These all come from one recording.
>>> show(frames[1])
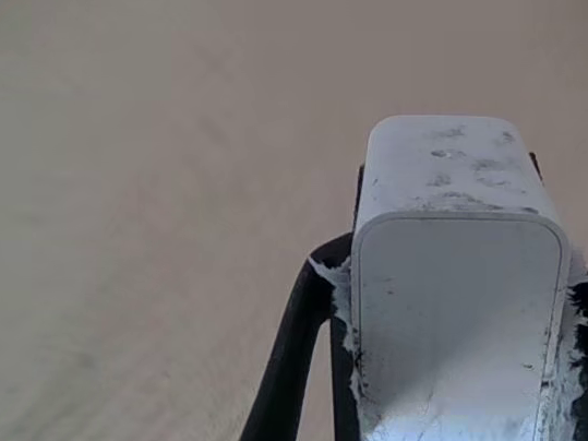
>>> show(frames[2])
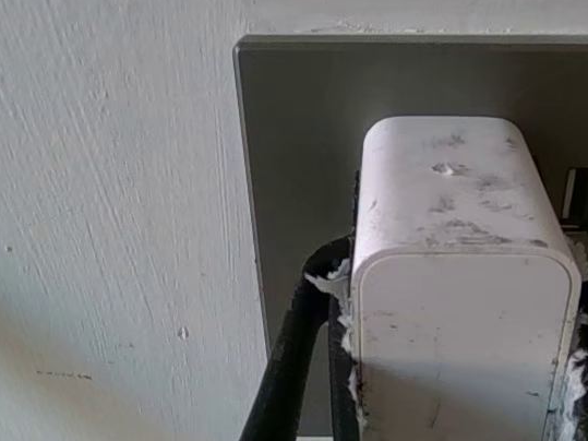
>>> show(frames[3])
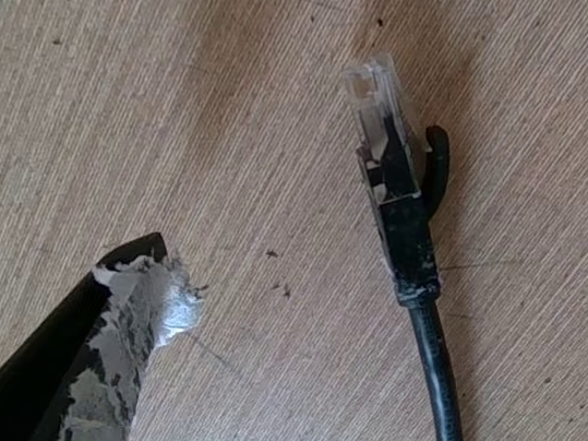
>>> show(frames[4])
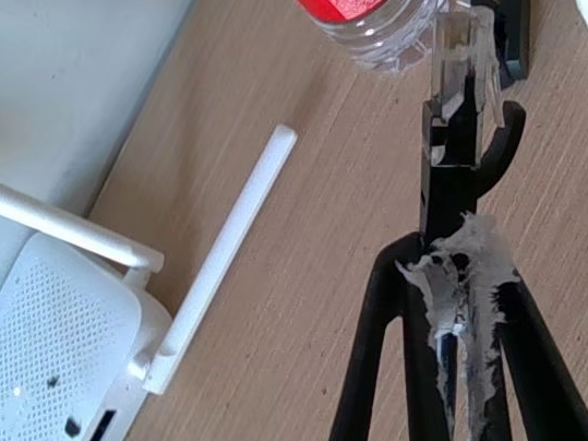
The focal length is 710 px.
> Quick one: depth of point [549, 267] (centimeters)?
Depth: 33 centimetres.
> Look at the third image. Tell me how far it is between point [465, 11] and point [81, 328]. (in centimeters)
Around 8 centimetres, point to point.
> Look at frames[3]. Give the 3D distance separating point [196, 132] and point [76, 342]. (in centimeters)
That's roughly 6 centimetres.
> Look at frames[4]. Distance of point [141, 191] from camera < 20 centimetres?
no
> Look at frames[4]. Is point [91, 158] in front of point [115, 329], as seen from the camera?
no
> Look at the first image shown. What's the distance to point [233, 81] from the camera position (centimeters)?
24 centimetres or so.
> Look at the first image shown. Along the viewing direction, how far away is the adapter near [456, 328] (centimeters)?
10 centimetres.
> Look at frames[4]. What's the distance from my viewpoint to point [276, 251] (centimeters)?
Roughly 42 centimetres.
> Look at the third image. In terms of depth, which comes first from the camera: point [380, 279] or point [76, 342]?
Point [76, 342] is closer.
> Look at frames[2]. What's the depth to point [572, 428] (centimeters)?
I'd estimate 9 centimetres.
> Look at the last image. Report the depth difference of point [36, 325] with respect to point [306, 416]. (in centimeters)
by 9 centimetres
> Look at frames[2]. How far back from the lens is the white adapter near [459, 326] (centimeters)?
I'd estimate 10 centimetres.
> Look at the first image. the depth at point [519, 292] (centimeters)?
The depth is 9 centimetres.
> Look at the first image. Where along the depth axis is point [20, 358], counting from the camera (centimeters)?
That's 24 centimetres.
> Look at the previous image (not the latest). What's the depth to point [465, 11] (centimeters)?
It's roughly 12 centimetres from the lens.
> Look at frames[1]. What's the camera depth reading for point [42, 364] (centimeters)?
About 24 centimetres from the camera.
